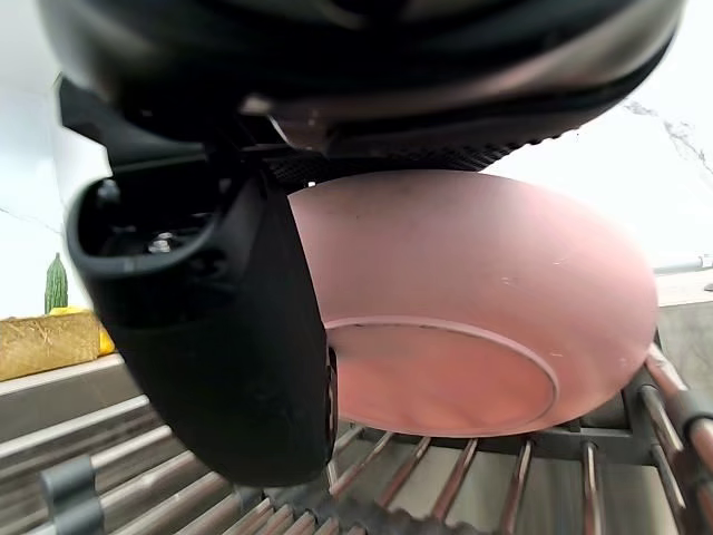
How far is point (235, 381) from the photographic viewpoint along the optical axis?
61mm

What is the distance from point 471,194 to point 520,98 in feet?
0.18

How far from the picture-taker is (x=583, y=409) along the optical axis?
0.13 metres

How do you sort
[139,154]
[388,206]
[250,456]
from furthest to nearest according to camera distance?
[388,206]
[250,456]
[139,154]

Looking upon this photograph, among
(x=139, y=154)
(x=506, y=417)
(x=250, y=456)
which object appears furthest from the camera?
(x=506, y=417)

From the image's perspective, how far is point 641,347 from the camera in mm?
118

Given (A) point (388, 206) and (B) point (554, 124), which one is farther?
(A) point (388, 206)

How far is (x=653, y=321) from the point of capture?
4.65 inches

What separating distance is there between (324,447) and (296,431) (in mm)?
11

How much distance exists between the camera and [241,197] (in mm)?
53

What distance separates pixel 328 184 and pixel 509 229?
0.194 feet

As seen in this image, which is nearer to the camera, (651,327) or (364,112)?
(364,112)

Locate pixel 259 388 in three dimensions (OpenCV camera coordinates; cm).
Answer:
(-2.0, 2.2, 6.6)

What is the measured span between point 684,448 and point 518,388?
0.189ft

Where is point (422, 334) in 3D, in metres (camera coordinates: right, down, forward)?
(0.021, 0.021, 0.115)

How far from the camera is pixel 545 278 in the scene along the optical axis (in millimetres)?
107

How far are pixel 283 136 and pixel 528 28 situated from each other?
4.0 centimetres

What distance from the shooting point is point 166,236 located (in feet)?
0.17

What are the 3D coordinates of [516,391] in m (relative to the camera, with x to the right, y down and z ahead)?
(0.061, 0.047, 0.135)

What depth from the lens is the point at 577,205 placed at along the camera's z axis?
11.0cm

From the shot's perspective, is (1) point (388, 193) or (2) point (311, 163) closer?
(2) point (311, 163)

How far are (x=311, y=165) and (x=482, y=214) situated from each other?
0.183 feet

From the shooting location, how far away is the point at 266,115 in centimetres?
5.3
